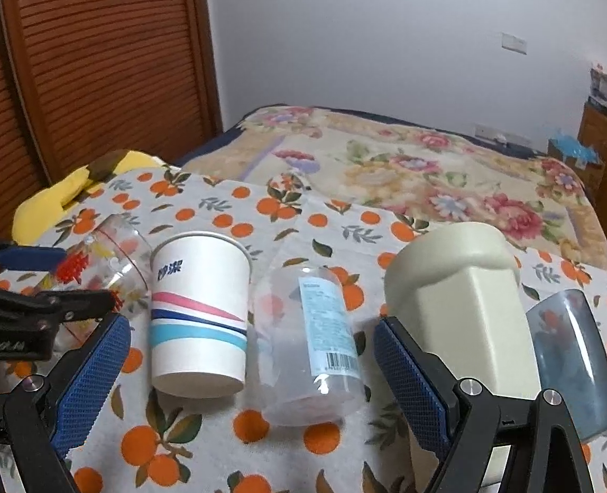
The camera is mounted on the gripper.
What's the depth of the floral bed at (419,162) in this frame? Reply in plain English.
It's roughly 98.3 cm from the lens.
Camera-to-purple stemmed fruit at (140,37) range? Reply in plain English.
I don't see any purple stemmed fruit in this image.
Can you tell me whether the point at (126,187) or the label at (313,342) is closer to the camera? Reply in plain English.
The label at (313,342), I think.
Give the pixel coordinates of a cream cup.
(461,299)
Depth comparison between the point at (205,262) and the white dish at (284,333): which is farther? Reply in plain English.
There isn't a white dish in this view.
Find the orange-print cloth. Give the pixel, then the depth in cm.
(239,484), 14.1 cm
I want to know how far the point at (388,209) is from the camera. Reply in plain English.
That's 79.0 cm.
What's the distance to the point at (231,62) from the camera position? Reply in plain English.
Looks like 196.3 cm.
